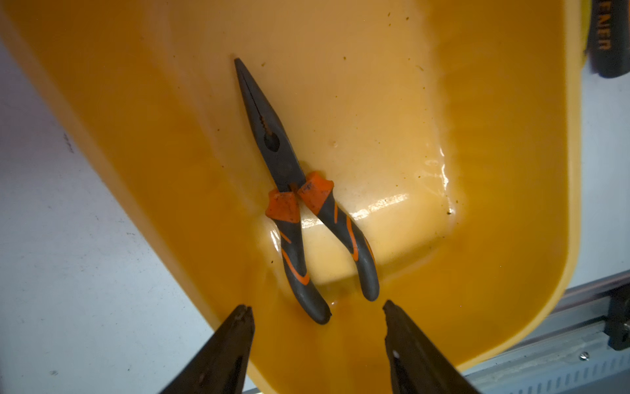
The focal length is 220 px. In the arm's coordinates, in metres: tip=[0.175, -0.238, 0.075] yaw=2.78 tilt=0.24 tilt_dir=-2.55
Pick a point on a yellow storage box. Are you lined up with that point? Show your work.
Yellow storage box: at (504, 190)
Going straight down, the gripper lands at: (304, 252)
Offset right in the image ≈ 0.107 m
Offset up in the image ≈ 0.043 m
Image right, in the arm's axes = (cos(yaw), sin(yaw)) = (cos(2.78), sin(2.78)) = (-0.935, 0.354)
Image up, in the arm's axes = (-sin(yaw), cos(yaw)) = (-0.354, -0.935)
Move = offset right · image right + offset up · image up = 0.107 · (-0.935, 0.354) + 0.043 · (-0.354, -0.935) = (-0.115, -0.002) m
Goal = tip + move = (0.175, -0.238) + (-0.115, -0.002) = (0.060, -0.240) m
Length of the move = √((-0.115)² + (-0.002)²) = 0.115 m
Lined up (within 0.02 m)? 0.115 ≥ 0.02, so no
